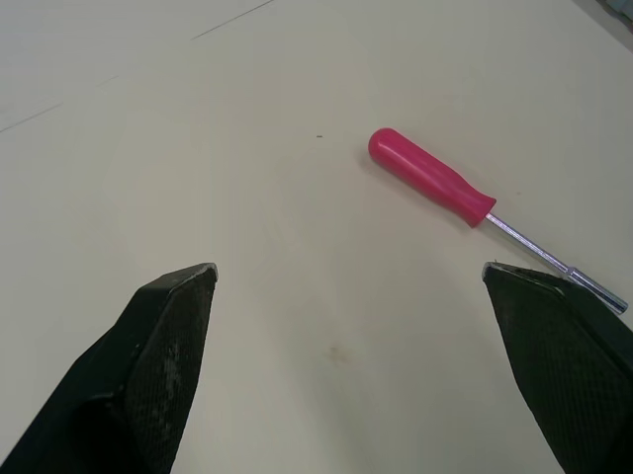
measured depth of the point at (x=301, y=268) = 250 mm
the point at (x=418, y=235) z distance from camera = 251 mm
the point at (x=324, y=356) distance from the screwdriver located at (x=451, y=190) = 125 mm
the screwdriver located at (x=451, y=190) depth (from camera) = 237 mm
